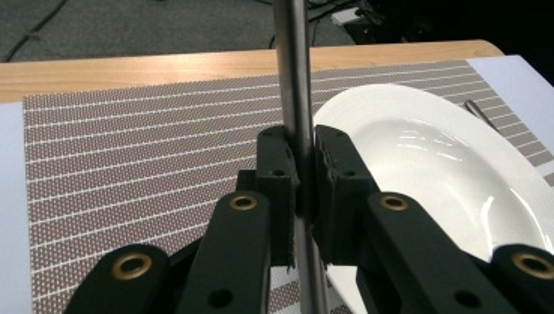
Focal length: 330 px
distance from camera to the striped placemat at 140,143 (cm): 21.1
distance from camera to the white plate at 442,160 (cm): 26.5
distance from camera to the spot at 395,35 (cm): 154.7
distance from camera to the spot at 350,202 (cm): 8.2
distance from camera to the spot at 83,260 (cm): 16.5
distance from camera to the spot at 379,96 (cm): 25.2
